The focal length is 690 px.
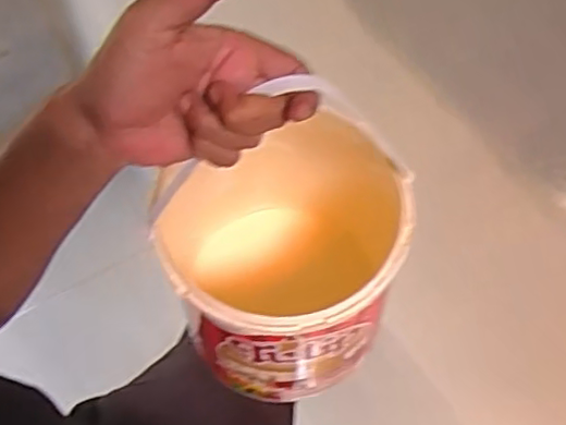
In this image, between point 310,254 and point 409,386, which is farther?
point 409,386

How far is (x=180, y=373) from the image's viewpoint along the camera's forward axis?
2.250 ft

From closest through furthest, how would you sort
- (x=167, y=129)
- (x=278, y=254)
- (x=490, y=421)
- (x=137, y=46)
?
(x=137, y=46), (x=167, y=129), (x=278, y=254), (x=490, y=421)

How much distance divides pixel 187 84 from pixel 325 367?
26.2 centimetres

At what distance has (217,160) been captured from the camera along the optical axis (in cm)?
39.6

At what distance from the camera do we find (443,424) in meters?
1.169

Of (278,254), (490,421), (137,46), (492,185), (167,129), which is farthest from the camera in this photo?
(490,421)

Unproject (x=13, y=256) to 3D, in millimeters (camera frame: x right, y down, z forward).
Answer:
(-182, 30, 465)

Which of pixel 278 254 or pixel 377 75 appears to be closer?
pixel 278 254

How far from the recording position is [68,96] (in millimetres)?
364

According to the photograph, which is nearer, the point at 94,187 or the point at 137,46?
the point at 137,46

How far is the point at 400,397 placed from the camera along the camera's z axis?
1.188 meters

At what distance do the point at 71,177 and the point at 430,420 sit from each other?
0.940 metres

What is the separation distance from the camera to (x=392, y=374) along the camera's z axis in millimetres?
1184

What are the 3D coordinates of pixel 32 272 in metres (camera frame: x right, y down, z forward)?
(-0.173, 0.042, 0.473)

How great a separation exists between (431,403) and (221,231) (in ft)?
2.266

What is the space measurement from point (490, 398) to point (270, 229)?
65.4 centimetres

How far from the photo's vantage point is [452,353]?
3.686ft

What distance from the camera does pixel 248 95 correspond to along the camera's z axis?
372 millimetres

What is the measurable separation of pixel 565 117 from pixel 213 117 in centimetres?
36.4

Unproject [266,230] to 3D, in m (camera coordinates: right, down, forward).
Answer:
(-0.016, 0.017, 0.640)

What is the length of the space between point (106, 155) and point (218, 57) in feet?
0.269

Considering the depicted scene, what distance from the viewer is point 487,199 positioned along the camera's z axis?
768mm
